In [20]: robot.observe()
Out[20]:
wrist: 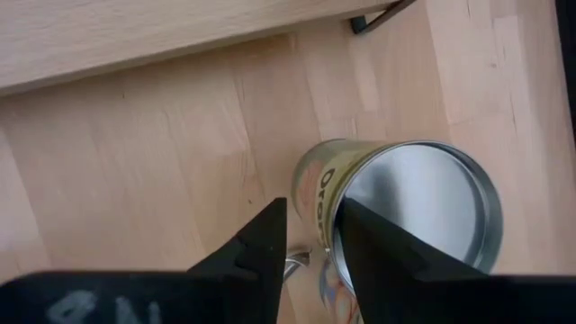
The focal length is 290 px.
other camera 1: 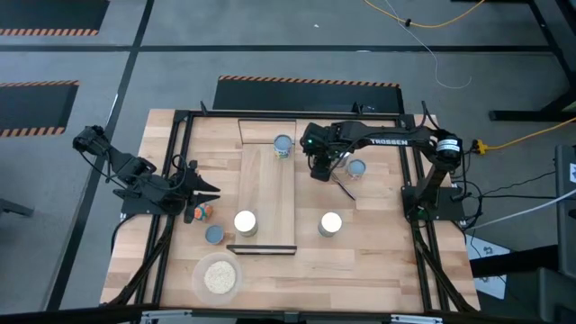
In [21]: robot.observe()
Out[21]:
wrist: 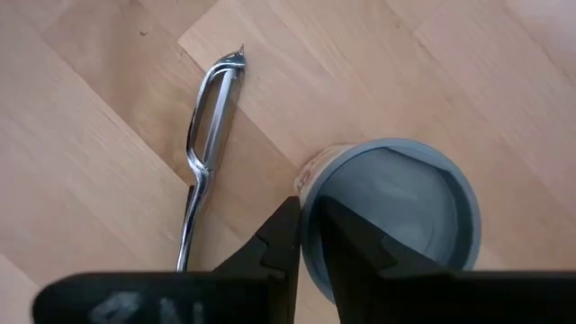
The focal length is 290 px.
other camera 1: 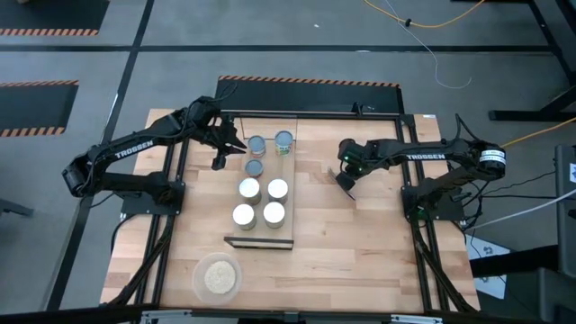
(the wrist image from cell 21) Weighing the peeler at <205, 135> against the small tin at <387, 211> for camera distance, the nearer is the small tin.
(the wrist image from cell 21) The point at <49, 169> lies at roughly 14.9 centimetres from the camera.
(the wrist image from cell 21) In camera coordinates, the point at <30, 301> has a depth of 15.3 centimetres.
